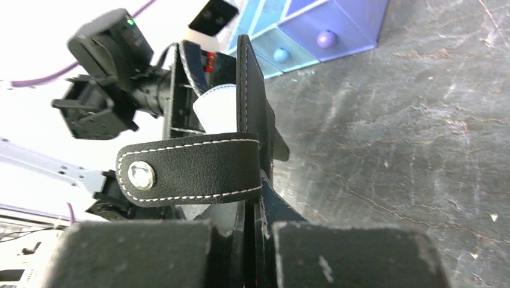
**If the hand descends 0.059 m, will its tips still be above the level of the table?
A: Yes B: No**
A

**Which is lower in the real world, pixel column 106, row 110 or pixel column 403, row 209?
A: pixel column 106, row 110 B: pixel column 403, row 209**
B

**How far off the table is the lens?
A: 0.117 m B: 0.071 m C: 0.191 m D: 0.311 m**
C

